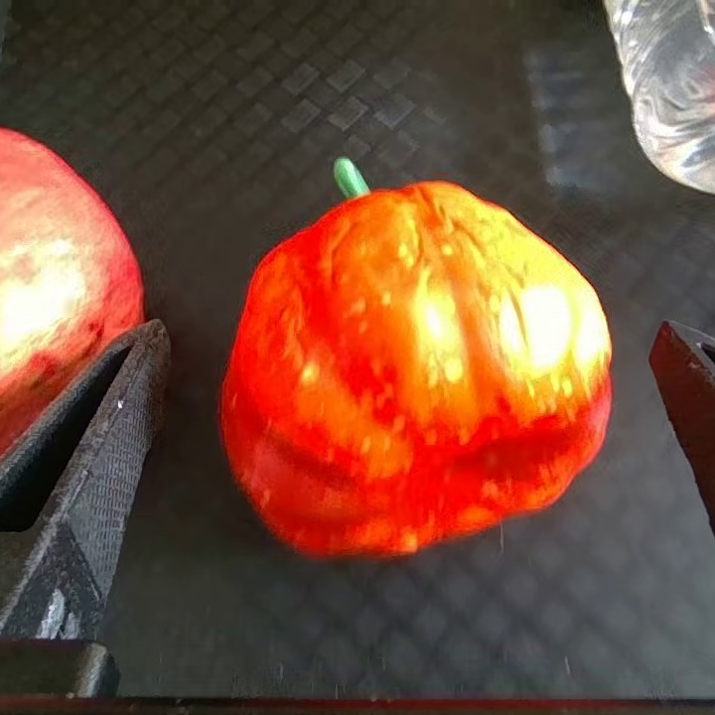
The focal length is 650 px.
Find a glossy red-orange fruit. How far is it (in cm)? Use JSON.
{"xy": [418, 383], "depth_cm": 9.9}
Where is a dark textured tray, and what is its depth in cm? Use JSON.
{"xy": [202, 100], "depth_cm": 20.6}
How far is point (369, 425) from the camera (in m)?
0.101
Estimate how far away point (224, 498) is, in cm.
16.6
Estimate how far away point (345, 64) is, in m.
0.207
